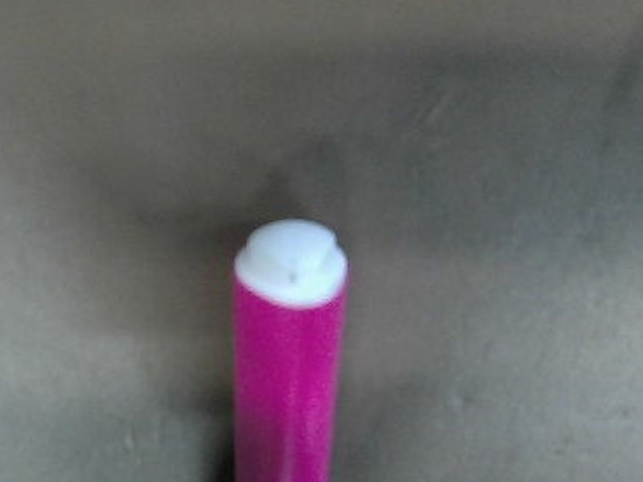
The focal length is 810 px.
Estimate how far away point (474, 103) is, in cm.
10.7
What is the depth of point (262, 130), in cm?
10.7
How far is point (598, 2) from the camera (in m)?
0.10
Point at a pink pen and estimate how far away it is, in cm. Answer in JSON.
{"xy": [289, 292], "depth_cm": 10.7}
